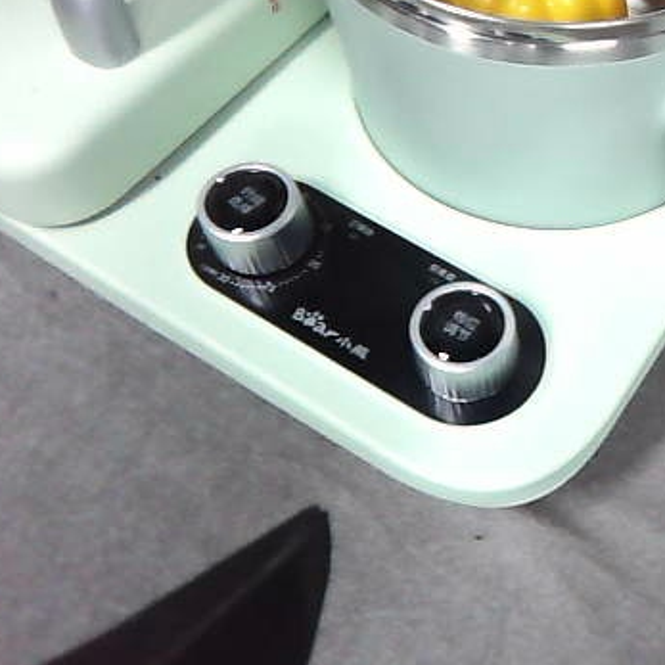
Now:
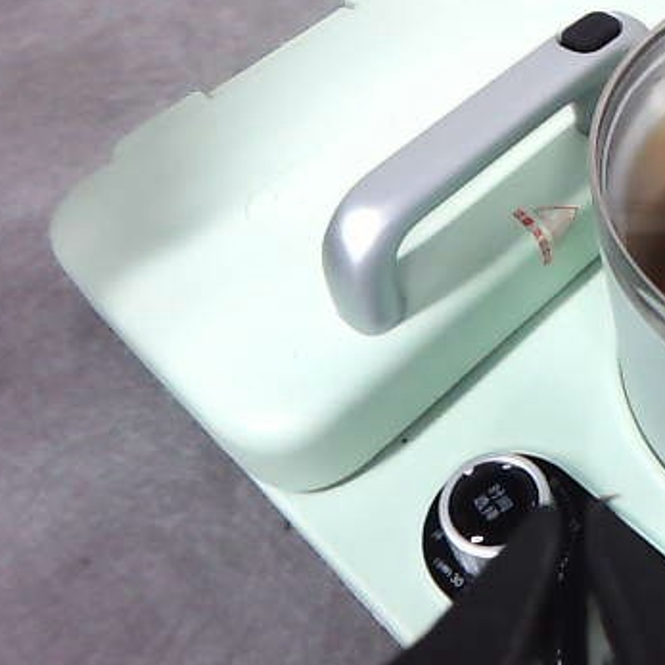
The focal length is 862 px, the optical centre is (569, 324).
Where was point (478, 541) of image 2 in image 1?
[238, 231]
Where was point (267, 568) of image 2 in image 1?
[38, 331]
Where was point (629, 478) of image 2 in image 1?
[372, 189]
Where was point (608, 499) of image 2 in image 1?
[355, 205]
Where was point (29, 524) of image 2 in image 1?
out of view
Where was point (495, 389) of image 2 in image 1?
[242, 130]
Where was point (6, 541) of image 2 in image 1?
out of view
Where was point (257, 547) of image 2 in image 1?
[25, 315]
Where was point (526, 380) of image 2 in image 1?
[270, 120]
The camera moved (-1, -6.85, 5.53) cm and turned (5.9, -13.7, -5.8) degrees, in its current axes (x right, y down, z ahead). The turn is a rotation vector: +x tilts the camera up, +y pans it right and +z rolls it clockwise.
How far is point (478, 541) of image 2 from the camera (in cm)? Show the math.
Match in image 1: (238, 231)
Lens distortion: small
Corrected for the turn = (238, 231) rotated by (-5.9, 13.7, 5.8) degrees = (466, 302)
Parallax in y = 302 - 541 = -239 px
Pixels from centre = 302 - 324 = -22 px
Depth = (focal length · move down - pixels from centre · move ahead) / parallax = (862 · (-6.85) - (-22) · 5.53) / (-239) = (-5904.7 - (-121.66)) / (-239) = -5783.04 / (-239) = 24.2 cm
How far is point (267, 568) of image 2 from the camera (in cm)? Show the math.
Match in image 1: (38, 331)
Lens distortion: small
Corrected for the turn = (38, 331) rotated by (-5.9, 13.7, 5.8) degrees = (286, 376)
Parallax in y = 376 - 568 = -192 px
Pixels from centre = 376 - 324 = 52 px
Depth = (focal length · move down - pixels from centre · move ahead) / parallax = (862 · (-6.85) - 52 · 5.53) / (-192) = (-5904.7 - 287.56) / (-192) = -6192.26 / (-192) = 32.3 cm
